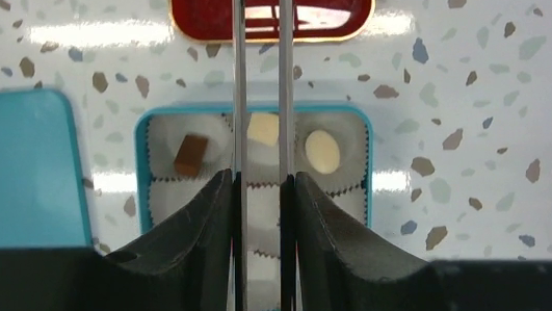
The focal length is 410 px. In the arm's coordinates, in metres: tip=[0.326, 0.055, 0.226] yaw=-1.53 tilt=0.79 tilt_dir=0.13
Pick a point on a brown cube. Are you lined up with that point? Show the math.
Brown cube: at (189, 157)
Spot straight below the gripper: (288, 129)
Error right in the picture ≈ -0.081 m
Error up in the picture ≈ -0.022 m
Picture right, in the arm's axes = (cos(yaw), sin(yaw)) = (cos(-1.53), sin(-1.53)) = (0.041, -0.999)
Picture up, in the arm's axes = (-sin(yaw), cos(yaw)) = (0.999, 0.041)
Move = error right × picture right + error up × picture up = -0.081 × (0.041, -0.999) + (-0.022) × (0.999, 0.041) = (-0.025, 0.080) m
New position = tip + move = (0.326, 0.055) + (-0.025, 0.080) = (0.301, 0.135) m
Length of the move = √((-0.025)² + 0.080²) = 0.084 m
Lined up (within 0.02 m)? 0.084 ≥ 0.02, so no
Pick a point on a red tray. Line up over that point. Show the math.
Red tray: at (335, 0)
Spot straight below the gripper: (288, 129)
Error right in the picture ≈ 0.038 m
Error up in the picture ≈ 0.110 m
Picture right, in the arm's axes = (cos(yaw), sin(yaw)) = (cos(-1.53), sin(-1.53)) = (0.041, -0.999)
Picture up, in the arm's axes = (-sin(yaw), cos(yaw)) = (0.999, 0.041)
Move = error right × picture right + error up × picture up = 0.038 × (0.041, -0.999) + 0.110 × (0.999, 0.041) = (0.111, -0.033) m
New position = tip + move = (0.326, 0.055) + (0.111, -0.033) = (0.437, 0.022) m
Length of the move = √(0.111² + (-0.033)²) = 0.116 m
Already lined up (within 0.02 m)? 0.116 ≥ 0.02, so no
